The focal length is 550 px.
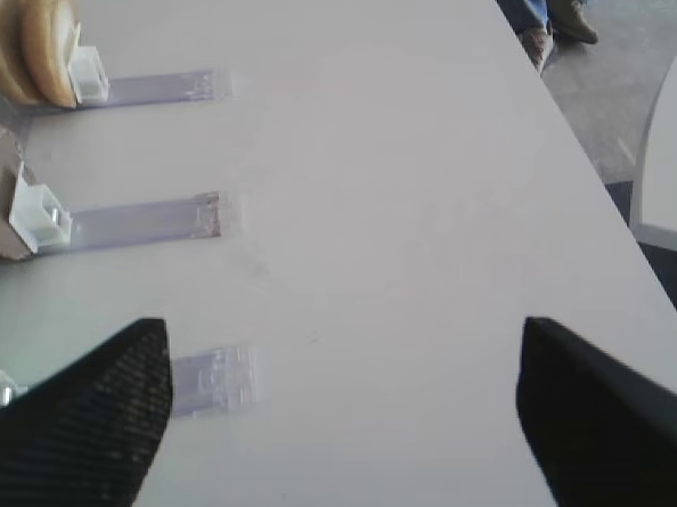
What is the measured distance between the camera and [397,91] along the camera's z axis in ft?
1.569

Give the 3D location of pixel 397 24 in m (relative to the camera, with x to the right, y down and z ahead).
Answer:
(0.057, -0.222, 0.536)

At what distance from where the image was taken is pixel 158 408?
11.6 cm

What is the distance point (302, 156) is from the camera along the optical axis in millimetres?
435

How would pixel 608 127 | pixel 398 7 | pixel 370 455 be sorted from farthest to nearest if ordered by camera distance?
pixel 608 127
pixel 398 7
pixel 370 455

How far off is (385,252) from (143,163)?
0.202 meters

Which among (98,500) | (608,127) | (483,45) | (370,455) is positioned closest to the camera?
(98,500)

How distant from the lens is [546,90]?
474 millimetres

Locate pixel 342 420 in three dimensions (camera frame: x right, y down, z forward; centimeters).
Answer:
(0.2, 9.5, 31.8)

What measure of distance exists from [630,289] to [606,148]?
3.974 feet

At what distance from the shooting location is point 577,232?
0.389 m

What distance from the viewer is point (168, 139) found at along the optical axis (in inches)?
17.57

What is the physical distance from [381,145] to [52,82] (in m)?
0.251

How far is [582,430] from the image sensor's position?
9.5cm

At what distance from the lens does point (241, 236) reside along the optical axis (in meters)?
0.391

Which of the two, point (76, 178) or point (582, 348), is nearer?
point (582, 348)

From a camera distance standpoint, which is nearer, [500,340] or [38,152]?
[500,340]

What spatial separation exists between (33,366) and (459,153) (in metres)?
0.327

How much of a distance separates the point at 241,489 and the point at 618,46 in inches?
73.07

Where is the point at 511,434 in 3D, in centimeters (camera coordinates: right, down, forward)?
(9.6, 10.1, 31.2)

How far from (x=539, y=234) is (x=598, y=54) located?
1571 millimetres

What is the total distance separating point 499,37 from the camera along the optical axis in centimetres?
52.2

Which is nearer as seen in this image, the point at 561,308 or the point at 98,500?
the point at 98,500
